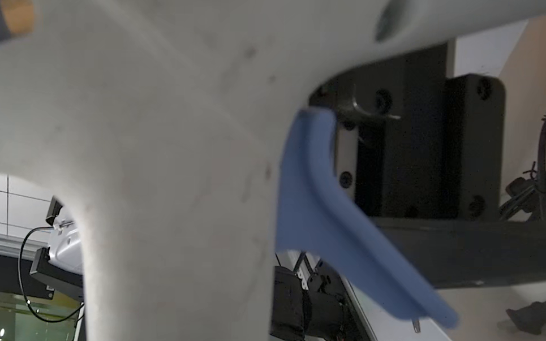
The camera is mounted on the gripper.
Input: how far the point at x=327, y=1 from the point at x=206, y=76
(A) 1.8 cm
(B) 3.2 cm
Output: (A) 1.8 cm
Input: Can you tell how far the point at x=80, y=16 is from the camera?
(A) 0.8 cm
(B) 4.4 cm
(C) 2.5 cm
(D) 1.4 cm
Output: (B) 4.4 cm
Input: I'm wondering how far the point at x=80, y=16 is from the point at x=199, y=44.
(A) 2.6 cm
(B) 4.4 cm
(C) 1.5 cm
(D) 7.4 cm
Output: (C) 1.5 cm
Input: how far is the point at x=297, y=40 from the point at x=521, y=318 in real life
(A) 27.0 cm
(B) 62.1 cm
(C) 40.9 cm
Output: (C) 40.9 cm
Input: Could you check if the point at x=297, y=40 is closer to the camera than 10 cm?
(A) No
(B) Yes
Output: (B) Yes
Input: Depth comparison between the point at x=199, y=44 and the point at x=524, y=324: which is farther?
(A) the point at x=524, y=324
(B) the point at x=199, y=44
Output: (A) the point at x=524, y=324
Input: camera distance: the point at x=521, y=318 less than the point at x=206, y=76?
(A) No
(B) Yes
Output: (A) No
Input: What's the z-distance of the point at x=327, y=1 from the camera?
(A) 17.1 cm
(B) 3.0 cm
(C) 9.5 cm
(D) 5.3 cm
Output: (D) 5.3 cm
